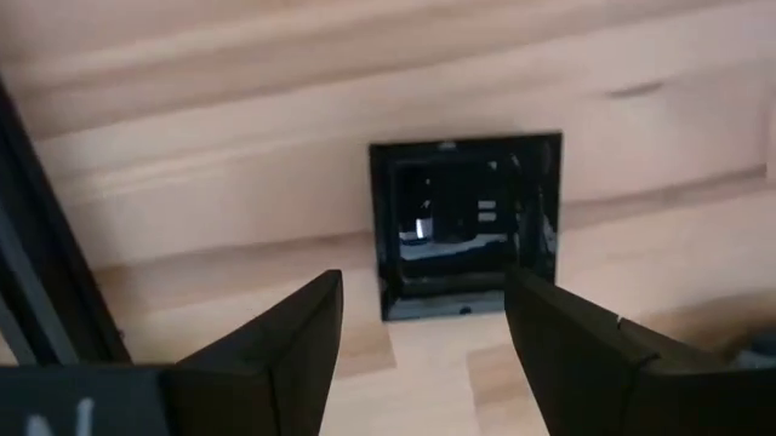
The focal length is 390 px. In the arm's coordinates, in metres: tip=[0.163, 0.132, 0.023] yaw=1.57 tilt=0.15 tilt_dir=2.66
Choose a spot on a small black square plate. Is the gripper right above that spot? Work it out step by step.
Small black square plate: pixel (467, 191)
Going straight down, the gripper lands at: (414, 259)
Error right in the picture ≈ 0.017 m
Error up in the picture ≈ 0.024 m
Picture right, in the arm's axes = (cos(yaw), sin(yaw)) = (cos(1.57), sin(1.57)) = (0.001, 1.000)
Picture up, in the arm's axes = (-sin(yaw), cos(yaw)) = (-1.000, 0.001)
Move = error right × picture right + error up × picture up = 0.017 × (0.001, 1.000) + 0.024 × (-1.000, 0.001) = (-0.024, 0.017) m
New position = tip + move = (0.163, 0.132) + (-0.024, 0.017) = (0.139, 0.149) m
Distance to move = √((-0.024)² + 0.017²) = 0.029 m
Lined up (within 0.02 m)? 0.029 ≥ 0.02, so no
